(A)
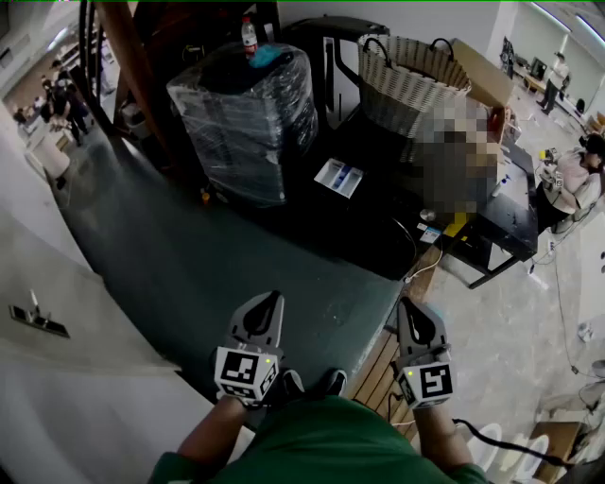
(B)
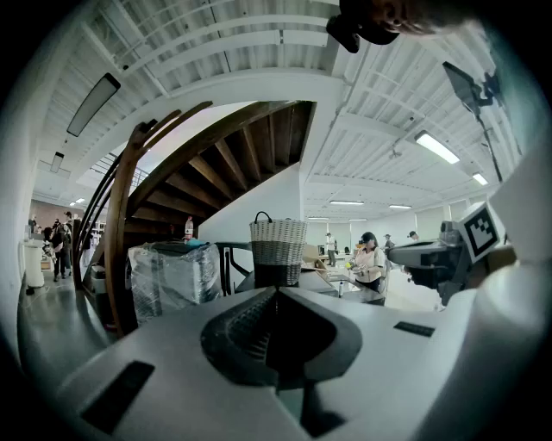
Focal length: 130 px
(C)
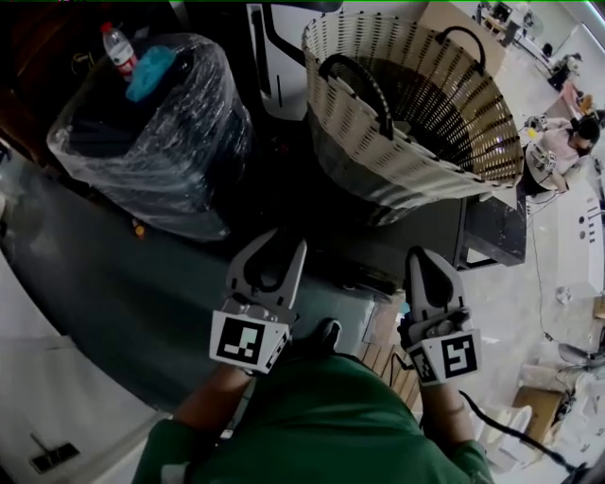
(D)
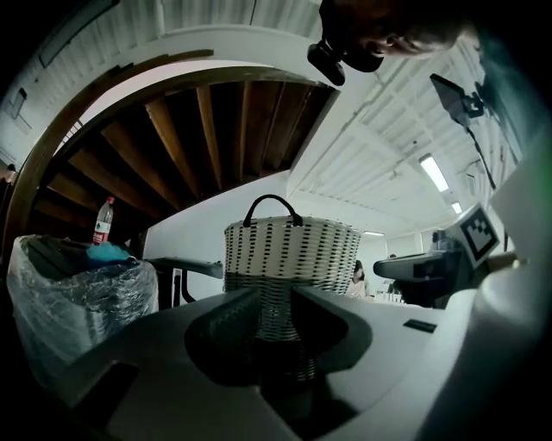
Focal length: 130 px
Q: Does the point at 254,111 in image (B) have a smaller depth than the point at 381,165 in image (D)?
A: yes
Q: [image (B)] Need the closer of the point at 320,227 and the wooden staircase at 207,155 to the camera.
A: wooden staircase at 207,155
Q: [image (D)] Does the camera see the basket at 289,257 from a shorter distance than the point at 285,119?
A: yes
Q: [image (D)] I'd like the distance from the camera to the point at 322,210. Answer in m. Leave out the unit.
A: 3.17
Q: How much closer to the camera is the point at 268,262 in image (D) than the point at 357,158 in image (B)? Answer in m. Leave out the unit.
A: 1.79
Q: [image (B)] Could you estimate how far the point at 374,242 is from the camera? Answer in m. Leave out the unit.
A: 1.68
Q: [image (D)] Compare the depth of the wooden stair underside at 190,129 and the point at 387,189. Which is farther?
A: point at 387,189
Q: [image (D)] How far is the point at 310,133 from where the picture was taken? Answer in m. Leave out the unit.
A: 1.26
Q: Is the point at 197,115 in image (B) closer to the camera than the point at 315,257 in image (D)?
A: no
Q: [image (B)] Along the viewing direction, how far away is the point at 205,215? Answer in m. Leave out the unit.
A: 2.07
